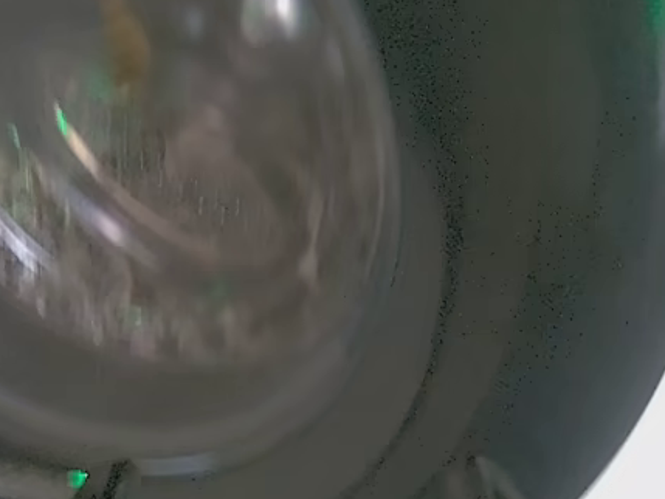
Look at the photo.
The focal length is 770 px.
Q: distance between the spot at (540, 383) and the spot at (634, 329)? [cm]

4.0 centimetres.

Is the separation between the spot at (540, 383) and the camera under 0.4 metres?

Yes.

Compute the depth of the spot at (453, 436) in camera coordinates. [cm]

31.2 centimetres.

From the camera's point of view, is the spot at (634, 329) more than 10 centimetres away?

Yes.

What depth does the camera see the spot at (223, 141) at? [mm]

324 millimetres.

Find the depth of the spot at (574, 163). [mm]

256 millimetres.

